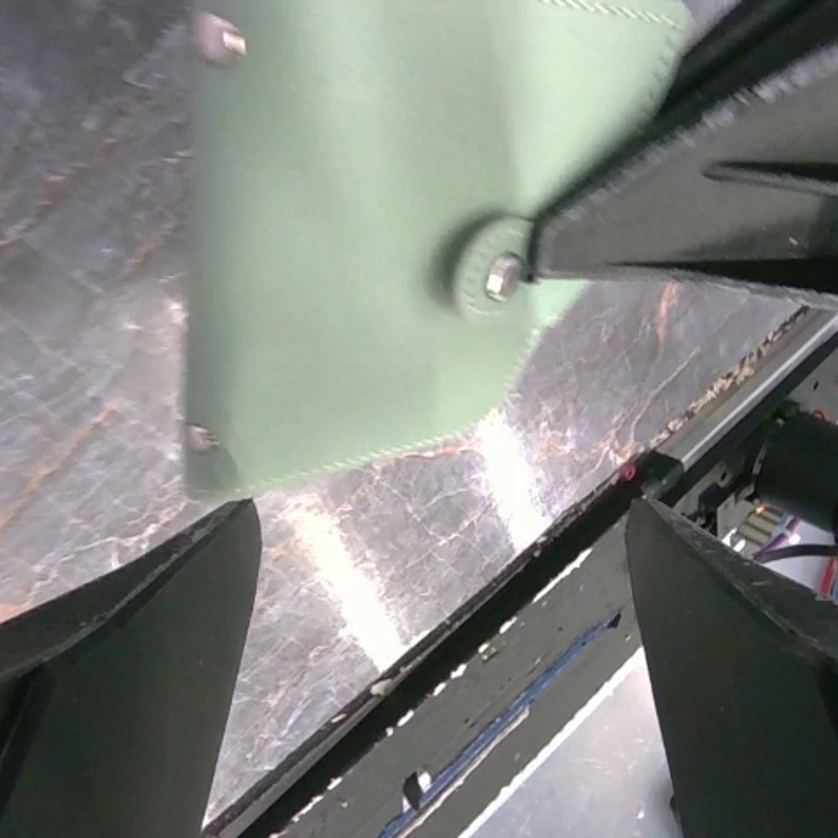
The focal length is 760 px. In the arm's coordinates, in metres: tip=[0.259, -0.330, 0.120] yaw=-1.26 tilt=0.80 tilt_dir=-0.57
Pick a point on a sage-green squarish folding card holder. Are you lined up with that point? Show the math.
Sage-green squarish folding card holder: at (405, 117)
Where the gripper would land if lowered vertically: (218, 370)
Offset right in the image ≈ -0.005 m (measured in the arm's xy plane; from this camera angle, the point appears right of the landing spot)
Offset up in the image ≈ 0.073 m
Image right, in the arm's axes = (cos(yaw), sin(yaw)) = (cos(-1.26), sin(-1.26)) = (0.306, -0.952)
Image up, in the arm's axes = (-sin(yaw), cos(yaw)) = (0.952, 0.306)
Move = offset right × image right + offset up × image up = -0.005 × (0.306, -0.952) + 0.073 × (0.952, 0.306) = (0.068, 0.027) m
Goal = tip + move = (0.259, -0.330) + (0.068, 0.027) = (0.327, -0.303) m
Length of the move = √(0.068² + 0.027²) = 0.073 m
Lined up (within 0.02 m)? 0.073 ≥ 0.02, so no
